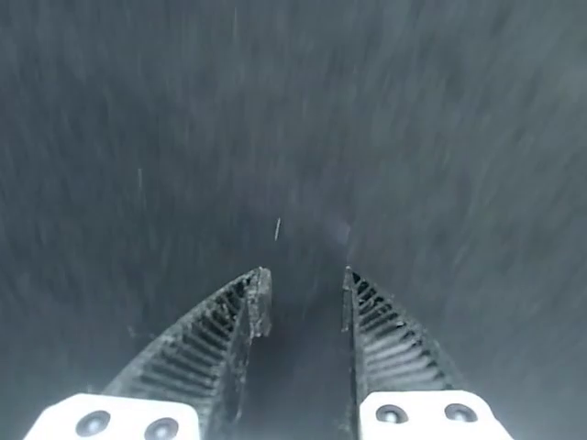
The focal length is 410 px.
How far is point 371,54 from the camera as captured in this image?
0.454 feet

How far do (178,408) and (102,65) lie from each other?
11.8 centimetres

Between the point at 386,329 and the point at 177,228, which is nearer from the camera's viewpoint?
the point at 386,329

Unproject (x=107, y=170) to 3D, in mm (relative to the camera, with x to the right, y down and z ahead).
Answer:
(-70, -18, 148)

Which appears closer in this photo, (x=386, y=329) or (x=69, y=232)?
(x=386, y=329)

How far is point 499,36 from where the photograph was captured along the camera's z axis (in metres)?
0.139

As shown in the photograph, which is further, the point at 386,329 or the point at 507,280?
the point at 507,280

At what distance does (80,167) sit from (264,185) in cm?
6.6

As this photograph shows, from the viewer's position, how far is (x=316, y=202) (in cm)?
14.4

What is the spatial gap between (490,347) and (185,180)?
0.119m

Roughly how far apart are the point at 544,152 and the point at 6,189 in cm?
18.9

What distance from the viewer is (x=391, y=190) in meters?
0.142

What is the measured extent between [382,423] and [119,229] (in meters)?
0.116

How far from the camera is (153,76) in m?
0.142

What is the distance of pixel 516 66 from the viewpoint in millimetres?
139

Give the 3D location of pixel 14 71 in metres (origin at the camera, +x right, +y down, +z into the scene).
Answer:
(-0.100, -0.051, 0.142)

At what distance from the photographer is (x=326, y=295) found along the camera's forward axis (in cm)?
14.7

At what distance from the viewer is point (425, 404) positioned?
0.078m

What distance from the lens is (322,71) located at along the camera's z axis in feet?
0.457

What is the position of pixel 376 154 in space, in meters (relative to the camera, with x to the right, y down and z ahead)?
(0.025, -0.023, 0.141)

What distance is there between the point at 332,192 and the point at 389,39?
0.176 ft
